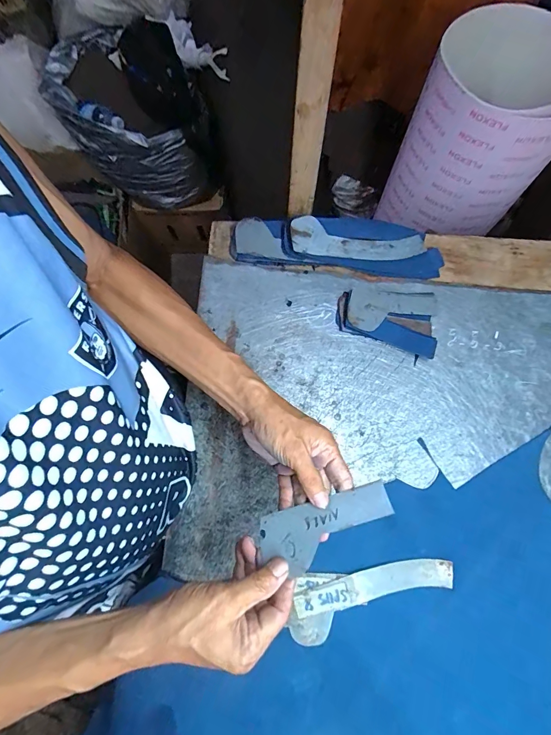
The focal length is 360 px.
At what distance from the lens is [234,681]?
0.411 meters

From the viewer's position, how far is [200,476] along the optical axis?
47.4cm

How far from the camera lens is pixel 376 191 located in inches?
51.95

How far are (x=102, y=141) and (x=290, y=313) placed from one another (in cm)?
94.4

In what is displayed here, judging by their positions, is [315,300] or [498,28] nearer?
[315,300]

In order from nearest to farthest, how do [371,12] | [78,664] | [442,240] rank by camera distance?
[78,664]
[442,240]
[371,12]

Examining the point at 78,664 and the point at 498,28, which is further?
the point at 498,28

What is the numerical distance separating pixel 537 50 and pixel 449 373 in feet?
2.339

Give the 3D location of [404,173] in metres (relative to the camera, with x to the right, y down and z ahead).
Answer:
(0.301, -0.453, 0.839)

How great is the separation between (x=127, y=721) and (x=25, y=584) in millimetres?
281

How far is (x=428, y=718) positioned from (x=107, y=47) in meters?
1.668

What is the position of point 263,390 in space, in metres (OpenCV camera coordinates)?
(-0.012, 0.023, 0.361)

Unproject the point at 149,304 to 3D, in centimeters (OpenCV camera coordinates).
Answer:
(-12.9, -6.4, 36.7)

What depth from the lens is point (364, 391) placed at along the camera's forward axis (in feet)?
1.701

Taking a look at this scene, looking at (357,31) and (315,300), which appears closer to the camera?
(315,300)

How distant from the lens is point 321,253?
1.763 ft

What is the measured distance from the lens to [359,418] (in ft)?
1.663

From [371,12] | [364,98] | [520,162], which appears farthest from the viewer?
[364,98]

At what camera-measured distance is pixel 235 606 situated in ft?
0.965

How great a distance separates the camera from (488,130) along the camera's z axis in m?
0.624

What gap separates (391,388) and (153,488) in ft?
1.138

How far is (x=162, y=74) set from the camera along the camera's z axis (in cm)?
109.1

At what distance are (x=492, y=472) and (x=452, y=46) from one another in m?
0.958
